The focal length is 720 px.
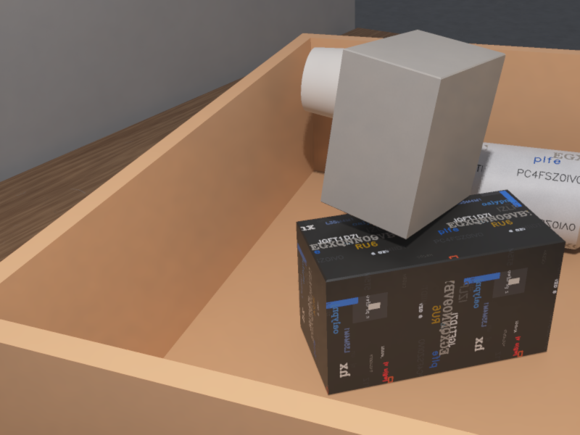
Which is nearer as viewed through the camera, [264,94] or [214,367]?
[214,367]

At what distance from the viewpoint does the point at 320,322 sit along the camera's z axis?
374 millimetres

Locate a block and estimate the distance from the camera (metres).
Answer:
[408, 128], 0.341 metres

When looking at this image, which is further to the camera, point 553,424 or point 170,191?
point 170,191

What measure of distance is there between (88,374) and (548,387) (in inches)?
10.00

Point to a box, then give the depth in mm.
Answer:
(426,291), 366 mm

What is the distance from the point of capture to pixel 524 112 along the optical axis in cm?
53.7

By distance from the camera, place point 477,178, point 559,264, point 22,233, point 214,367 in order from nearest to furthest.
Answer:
point 559,264, point 214,367, point 477,178, point 22,233

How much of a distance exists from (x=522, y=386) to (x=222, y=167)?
0.22 meters

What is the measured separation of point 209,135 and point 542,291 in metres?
0.21

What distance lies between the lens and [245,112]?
18.68 inches

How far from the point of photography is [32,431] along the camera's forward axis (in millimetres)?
268

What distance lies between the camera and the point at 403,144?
34.6 cm

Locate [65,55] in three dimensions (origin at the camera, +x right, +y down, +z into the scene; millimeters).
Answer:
(-211, -153, 675)

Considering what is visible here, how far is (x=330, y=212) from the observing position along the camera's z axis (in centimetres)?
56.1

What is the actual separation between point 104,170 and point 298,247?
0.31m

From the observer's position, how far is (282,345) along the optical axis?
0.42m

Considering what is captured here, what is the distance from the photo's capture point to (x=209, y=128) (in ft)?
1.41

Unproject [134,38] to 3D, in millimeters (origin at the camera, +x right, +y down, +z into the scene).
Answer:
(-160, -183, 736)
